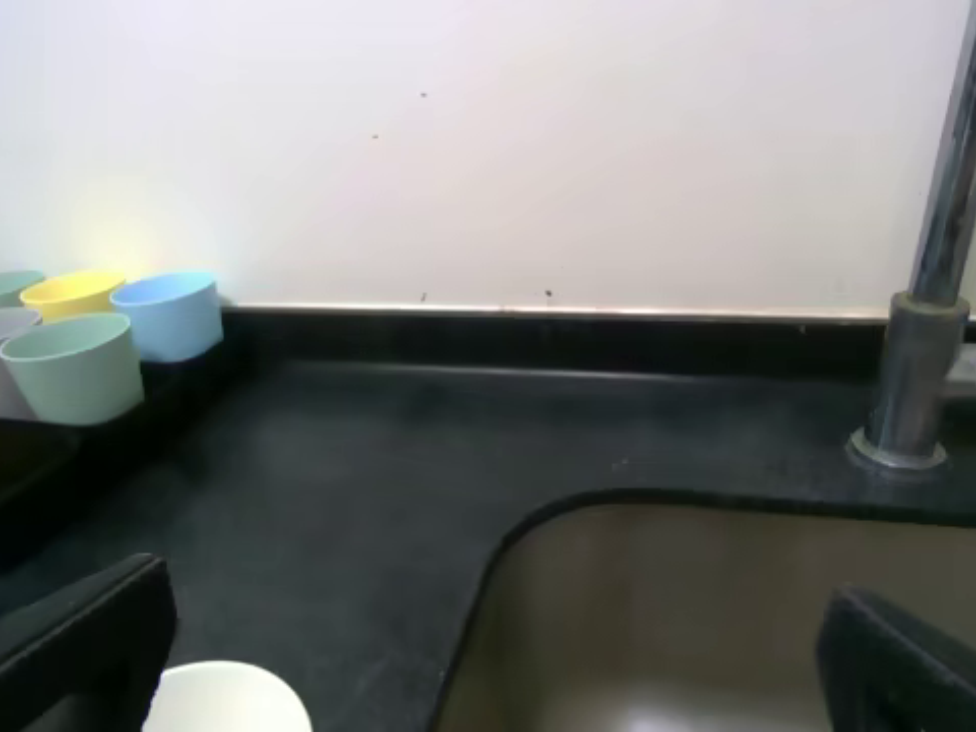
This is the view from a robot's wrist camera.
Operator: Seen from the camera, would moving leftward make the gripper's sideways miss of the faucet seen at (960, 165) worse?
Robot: Yes.
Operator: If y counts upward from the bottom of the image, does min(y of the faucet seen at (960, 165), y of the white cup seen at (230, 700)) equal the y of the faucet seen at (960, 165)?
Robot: No.
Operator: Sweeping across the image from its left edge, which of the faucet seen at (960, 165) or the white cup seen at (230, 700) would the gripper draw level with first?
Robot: The white cup.
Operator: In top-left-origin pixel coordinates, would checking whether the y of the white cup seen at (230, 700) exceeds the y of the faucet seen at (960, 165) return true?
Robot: Yes.
